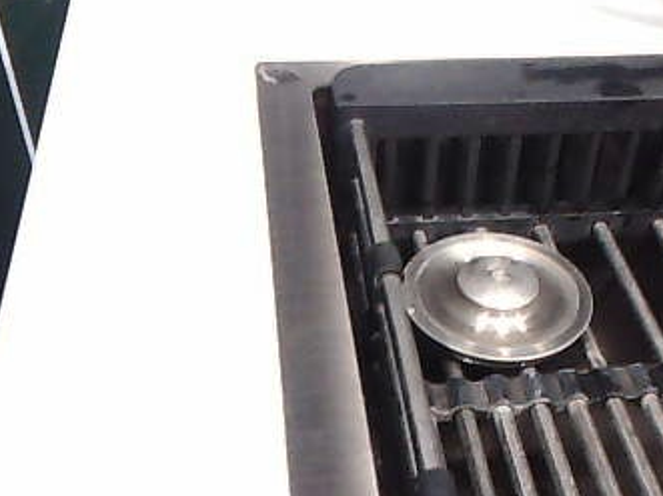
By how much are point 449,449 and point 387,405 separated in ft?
0.195

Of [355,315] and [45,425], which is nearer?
[45,425]

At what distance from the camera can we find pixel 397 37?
473mm

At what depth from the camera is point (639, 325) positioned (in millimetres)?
399

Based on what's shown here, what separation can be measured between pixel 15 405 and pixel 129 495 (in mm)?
51

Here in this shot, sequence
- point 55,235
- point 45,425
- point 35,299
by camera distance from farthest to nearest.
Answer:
point 55,235
point 35,299
point 45,425

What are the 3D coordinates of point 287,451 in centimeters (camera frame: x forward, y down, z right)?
(25.9, 5.8, -1.3)

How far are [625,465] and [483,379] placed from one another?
0.068 m

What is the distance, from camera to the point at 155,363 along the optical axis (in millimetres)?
290

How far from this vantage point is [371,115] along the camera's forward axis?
16.25 inches

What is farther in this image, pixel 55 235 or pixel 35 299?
pixel 55 235

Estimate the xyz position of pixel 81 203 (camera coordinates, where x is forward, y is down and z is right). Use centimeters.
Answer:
(35.7, -1.6, -9.2)

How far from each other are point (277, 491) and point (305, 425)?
0.078ft

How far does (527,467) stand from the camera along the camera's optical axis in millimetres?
338

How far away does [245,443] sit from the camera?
262 millimetres

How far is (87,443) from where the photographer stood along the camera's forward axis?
26.5 centimetres

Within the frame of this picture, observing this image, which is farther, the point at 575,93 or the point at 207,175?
the point at 575,93

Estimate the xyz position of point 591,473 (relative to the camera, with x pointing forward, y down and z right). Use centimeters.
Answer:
(33.9, 8.7, 10.0)

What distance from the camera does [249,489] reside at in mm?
250

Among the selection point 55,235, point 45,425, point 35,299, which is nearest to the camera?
point 45,425

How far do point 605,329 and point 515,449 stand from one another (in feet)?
0.311

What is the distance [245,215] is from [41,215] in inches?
2.87

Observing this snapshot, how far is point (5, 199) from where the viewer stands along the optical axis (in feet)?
2.014
